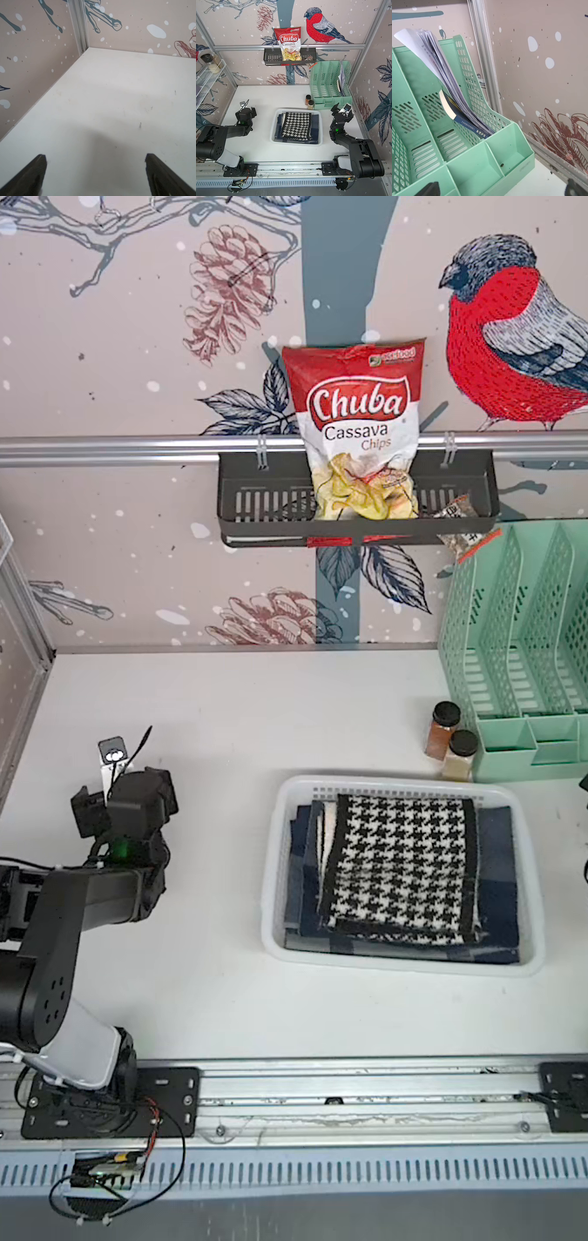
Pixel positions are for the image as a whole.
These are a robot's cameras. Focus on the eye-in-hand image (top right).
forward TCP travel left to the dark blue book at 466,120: 15 cm.
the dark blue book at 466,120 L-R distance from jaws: 6 cm to the left.
